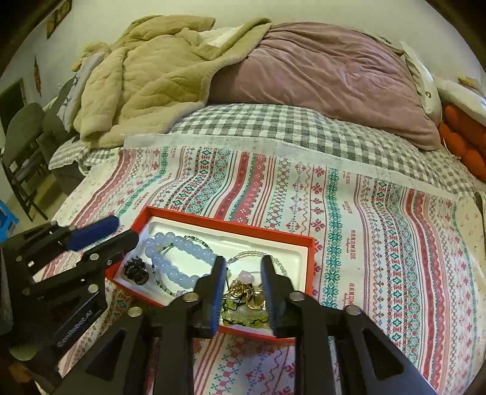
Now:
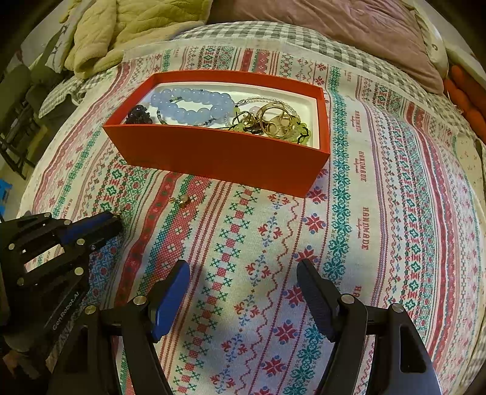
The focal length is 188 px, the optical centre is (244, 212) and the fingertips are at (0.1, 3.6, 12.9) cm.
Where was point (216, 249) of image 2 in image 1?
[214, 378]
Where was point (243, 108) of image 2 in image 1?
[233, 267]
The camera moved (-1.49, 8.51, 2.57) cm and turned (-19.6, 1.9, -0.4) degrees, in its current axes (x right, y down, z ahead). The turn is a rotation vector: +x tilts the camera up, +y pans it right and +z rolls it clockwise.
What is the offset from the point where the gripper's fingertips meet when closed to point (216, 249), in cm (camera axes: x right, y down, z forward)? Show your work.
Match in image 1: (214, 378)
Lens distortion: too large to triangulate
Depth by eye ≈ 13.6 cm
Right of the camera = (x - centre x) × depth / focal length = (216 - 244) × 13.6 / 188 = -2.0 cm
Down from the camera = (y - centre y) × depth / focal length = (249 - 212) × 13.6 / 188 = 2.7 cm
From the fingertips = (right, down, depth) - fingertips = (-2.0, 2.7, 13.6) - (0.1, 3.6, 12.9) = (-2.1, -0.9, 0.7) cm
Would closing now pinch that exact spot? maybe
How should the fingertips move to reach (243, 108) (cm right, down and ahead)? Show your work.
Match in image 1: (233, 267)
Lens distortion: too large to triangulate
Depth by eye ≈ 14.9 cm
Right of the camera ≈ -0.1 cm
Down from the camera ≈ -9.3 cm
From the fingertips = (right, down, depth) - fingertips = (-0.1, -9.3, 14.9) - (0.1, 3.6, 12.9) = (-0.2, -12.9, 2.0) cm
Would closing now pinch that exact spot? no
